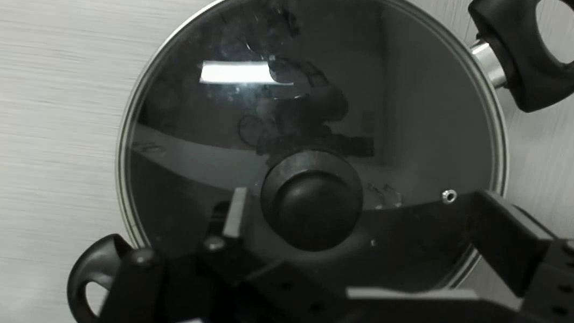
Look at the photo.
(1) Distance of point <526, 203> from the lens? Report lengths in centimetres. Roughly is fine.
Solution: around 37cm
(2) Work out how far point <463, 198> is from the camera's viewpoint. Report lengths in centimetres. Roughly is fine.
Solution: around 23cm
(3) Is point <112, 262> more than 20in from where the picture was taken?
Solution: no
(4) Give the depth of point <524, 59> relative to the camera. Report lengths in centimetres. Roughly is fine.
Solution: around 23cm
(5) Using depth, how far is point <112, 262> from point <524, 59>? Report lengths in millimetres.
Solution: around 294mm
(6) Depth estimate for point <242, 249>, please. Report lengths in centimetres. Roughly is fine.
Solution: around 12cm
